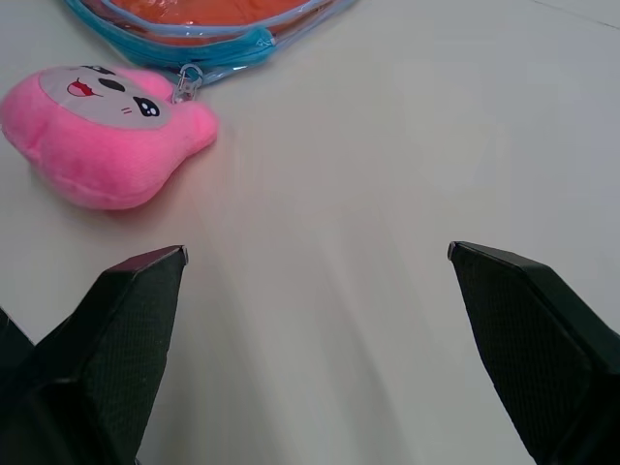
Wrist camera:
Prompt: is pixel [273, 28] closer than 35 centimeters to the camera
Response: yep

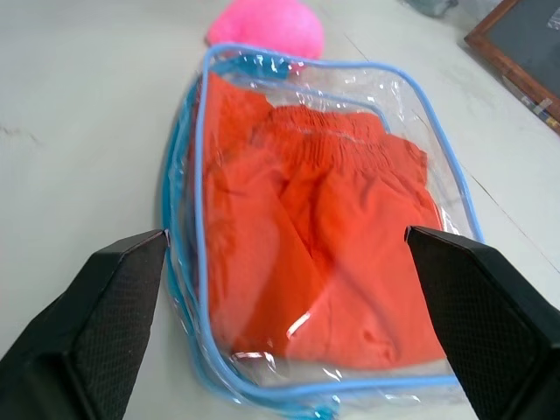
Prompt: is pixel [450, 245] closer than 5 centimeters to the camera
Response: nope

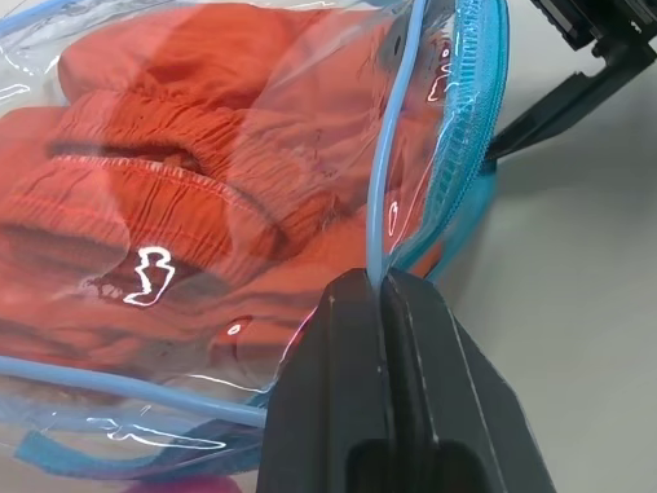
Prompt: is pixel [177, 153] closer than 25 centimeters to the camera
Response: yep

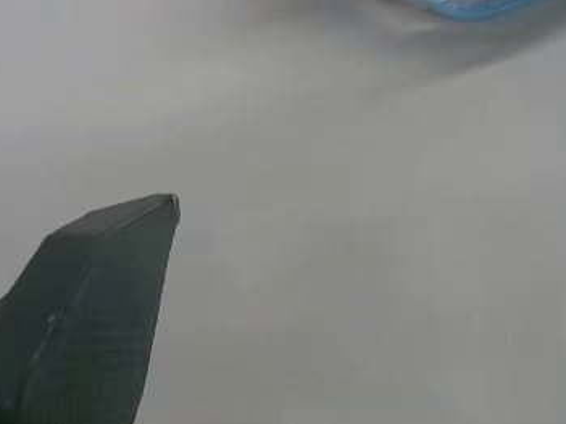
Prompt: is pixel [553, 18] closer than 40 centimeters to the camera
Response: yep

